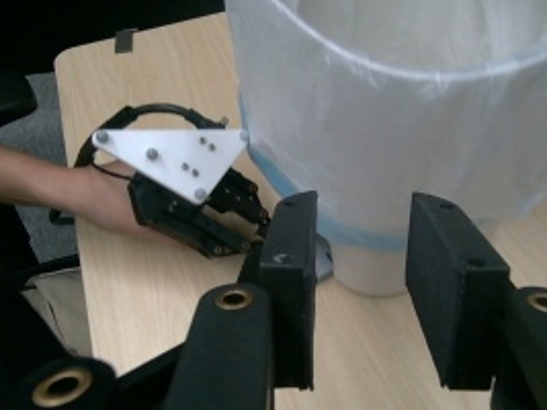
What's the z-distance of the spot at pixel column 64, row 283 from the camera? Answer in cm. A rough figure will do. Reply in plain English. The spot at pixel column 64, row 283 is at a depth of 49 cm.
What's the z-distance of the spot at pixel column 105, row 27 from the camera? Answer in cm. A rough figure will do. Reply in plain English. The spot at pixel column 105, row 27 is at a depth of 124 cm.
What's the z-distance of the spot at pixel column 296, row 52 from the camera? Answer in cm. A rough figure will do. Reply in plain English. The spot at pixel column 296, row 52 is at a depth of 19 cm.
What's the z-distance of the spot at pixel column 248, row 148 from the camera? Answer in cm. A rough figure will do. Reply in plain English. The spot at pixel column 248, row 148 is at a depth of 30 cm.
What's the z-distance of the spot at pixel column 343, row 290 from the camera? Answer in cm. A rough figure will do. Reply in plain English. The spot at pixel column 343, row 290 is at a depth of 37 cm.
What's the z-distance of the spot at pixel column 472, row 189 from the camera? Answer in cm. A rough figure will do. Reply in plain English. The spot at pixel column 472, row 189 is at a depth of 21 cm.
